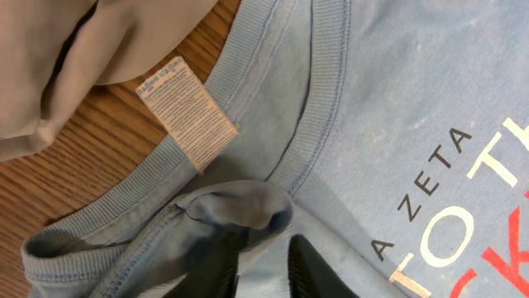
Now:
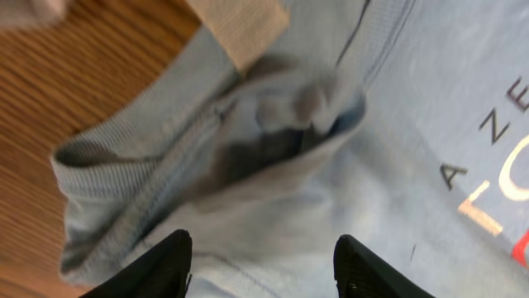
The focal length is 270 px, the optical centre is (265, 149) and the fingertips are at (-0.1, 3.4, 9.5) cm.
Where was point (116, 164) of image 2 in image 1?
[84, 251]
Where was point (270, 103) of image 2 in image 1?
[219, 204]
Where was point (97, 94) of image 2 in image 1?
[73, 188]
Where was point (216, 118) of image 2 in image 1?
[178, 209]
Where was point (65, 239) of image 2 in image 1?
out of view
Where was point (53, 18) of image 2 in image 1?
[43, 146]
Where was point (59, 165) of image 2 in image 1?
[29, 256]
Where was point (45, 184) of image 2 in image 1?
[11, 269]
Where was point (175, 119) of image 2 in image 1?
[142, 209]
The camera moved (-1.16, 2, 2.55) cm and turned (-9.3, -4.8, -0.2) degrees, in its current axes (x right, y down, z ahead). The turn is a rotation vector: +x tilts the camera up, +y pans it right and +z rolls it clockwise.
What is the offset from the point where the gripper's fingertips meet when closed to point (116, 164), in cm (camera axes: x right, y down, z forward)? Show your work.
Match in image 1: (84, 251)
Lens distortion: small
Without the rotation = (84, 251) rotated by (9.3, 4.8, 0.2) degrees = (122, 199)
Parallax in y = 199 - 164 = 35 px
Pixels from centre = 199 - 149 = 50 px
Depth = (focal length × move down - pixels from centre × move ahead) / parallax = (270 × 2 - 50 × 2.55) / 35 = (540 - 127.5) / 35 = 412.5 / 35 = 11.8 cm
Right of the camera = (x - centre x) × depth / focal length = (116 - 265) × 11.8 / 270 = -6.5 cm
Down from the camera = (y - centre y) × depth / focal length = (164 - 149) × 11.8 / 270 = 0.7 cm
Offset = (right, down, depth) - fingertips = (-6.5, 0.7, 11.8) - (-0.1, 3.4, 9.5) = (-6.4, -2.7, 2.3) cm
Is that point where the fingertips would close? no
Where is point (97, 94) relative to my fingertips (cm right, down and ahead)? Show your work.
Match in image 1: (73, 188)
Lens distortion: small
Without the rotation = (73, 188) rotated by (9.3, 4.8, 0.2) degrees = (107, 142)
Parallax in y = 142 - 94 = 48 px
Pixels from centre = 142 - 149 = -7 px
Depth = (focal length × move down - pixels from centre × move ahead) / parallax = (270 × 2 - (-7) × 2.55) / 48 = (540 - (-17.85)) / 48 = 557.85 / 48 = 11.6 cm
Right of the camera = (x - centre x) × depth / focal length = (97 - 265) × 11.6 / 270 = -7.2 cm
Down from the camera = (y - centre y) × depth / focal length = (94 - 149) × 11.6 / 270 = -2.4 cm
Offset = (right, down, depth) - fingertips = (-7.2, -2.4, 11.6) - (-0.1, 3.4, 9.5) = (-7.1, -5.8, 2.1) cm
Is that point where the fingertips would close? no
